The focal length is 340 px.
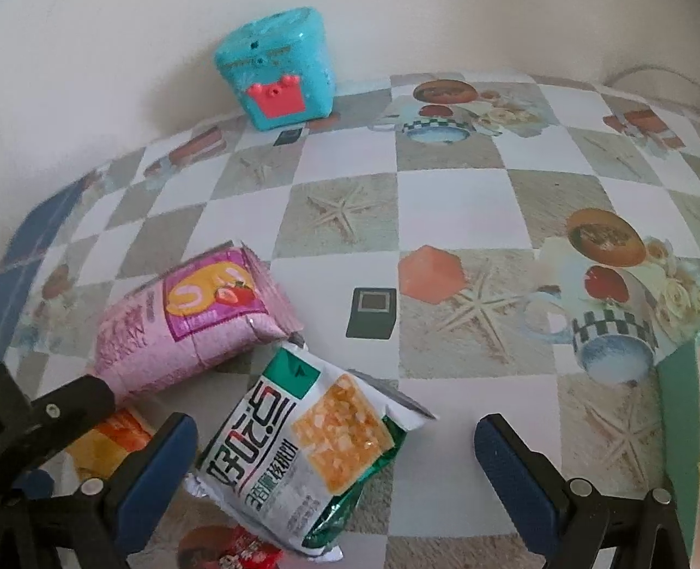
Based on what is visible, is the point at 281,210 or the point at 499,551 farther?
the point at 281,210

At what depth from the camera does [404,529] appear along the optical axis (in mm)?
95

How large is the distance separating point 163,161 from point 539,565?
39.9 cm

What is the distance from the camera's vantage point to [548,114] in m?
0.20

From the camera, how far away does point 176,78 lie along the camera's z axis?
0.27 metres

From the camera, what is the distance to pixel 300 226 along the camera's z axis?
184 millimetres

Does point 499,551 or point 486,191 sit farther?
point 486,191

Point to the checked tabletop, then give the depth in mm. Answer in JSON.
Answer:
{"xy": [464, 195], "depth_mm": 173}

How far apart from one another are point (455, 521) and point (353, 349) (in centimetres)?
8.1

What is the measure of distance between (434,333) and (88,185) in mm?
440

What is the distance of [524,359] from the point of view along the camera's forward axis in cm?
12.0

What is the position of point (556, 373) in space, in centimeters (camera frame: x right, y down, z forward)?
(8.4, 3.4, 11.4)

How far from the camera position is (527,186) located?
169 millimetres

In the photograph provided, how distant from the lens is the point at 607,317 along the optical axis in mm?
120

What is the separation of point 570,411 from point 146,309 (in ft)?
0.58

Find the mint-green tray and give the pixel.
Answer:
(679, 397)

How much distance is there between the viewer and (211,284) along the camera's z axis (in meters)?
0.13

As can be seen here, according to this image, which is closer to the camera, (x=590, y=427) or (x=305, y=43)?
(x=590, y=427)

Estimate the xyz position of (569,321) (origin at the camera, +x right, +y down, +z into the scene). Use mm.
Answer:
(96, 13, 123)
